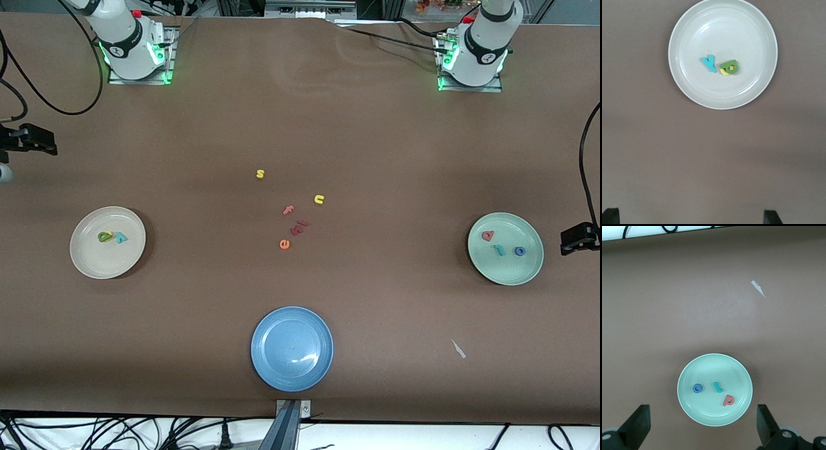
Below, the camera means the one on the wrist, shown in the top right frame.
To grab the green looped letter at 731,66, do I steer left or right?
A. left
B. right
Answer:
B.
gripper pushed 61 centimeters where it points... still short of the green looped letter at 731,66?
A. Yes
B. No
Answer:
B.
